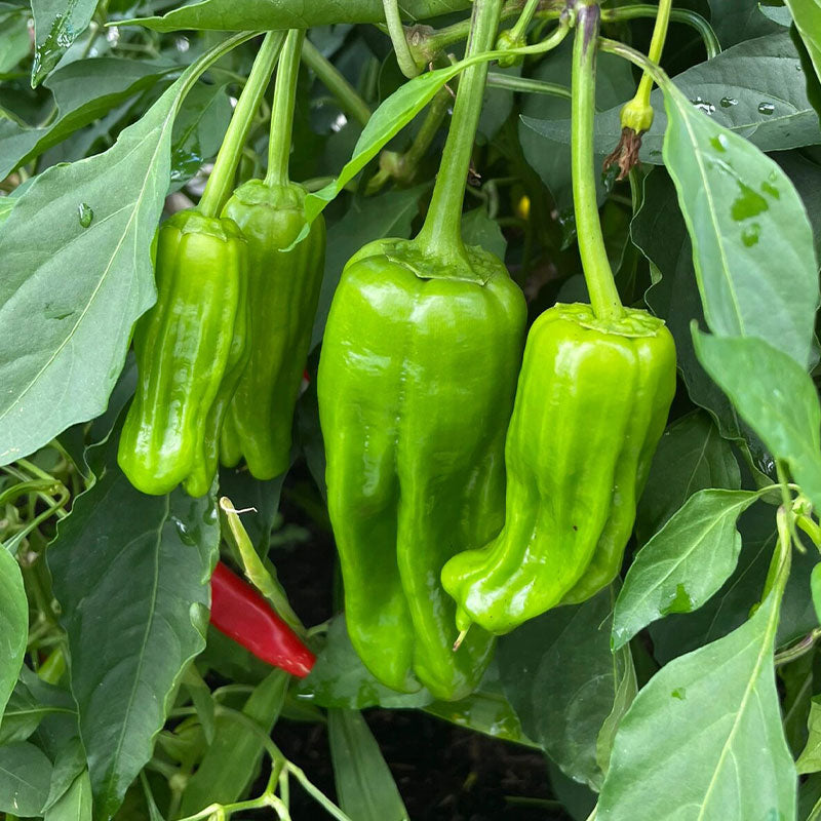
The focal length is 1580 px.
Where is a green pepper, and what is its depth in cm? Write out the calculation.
Location: (195, 323)
Edges: (158, 492), (269, 32)
Apparent span = √((269 − 158)² + (492 − 32)²) = 473 px
True span ≈ 9.4 cm
Depth = focal length × true span / apparent span = 1580 × 9.4 / 473 = 31.4 cm
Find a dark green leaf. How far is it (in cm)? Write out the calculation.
Location: (128, 616)
Edges: (107, 816), (116, 440)
Apparent span = √((116 − 107)² + (816 − 440)²) = 376 px
True span ≈ 8.2 cm
Depth = focal length × true span / apparent span = 1580 × 8.2 / 376 = 34.5 cm
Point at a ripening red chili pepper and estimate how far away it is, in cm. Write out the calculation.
Location: (256, 624)
Edges: (211, 580), (307, 674)
Apparent span = √((307 − 211)² + (674 − 580)²) = 134 px
True span ≈ 3.3 cm
Depth = focal length × true span / apparent span = 1580 × 3.3 / 134 = 38.9 cm
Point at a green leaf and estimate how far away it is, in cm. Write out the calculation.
Location: (707, 735)
Edges: (646, 819), (785, 569)
Apparent span = √((785 − 646)² + (819 − 569)²) = 286 px
True span ≈ 5.0 cm
Depth = focal length × true span / apparent span = 1580 × 5.0 / 286 = 27.6 cm
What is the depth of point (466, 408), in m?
0.30
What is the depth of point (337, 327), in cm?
30.6
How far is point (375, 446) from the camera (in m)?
0.32
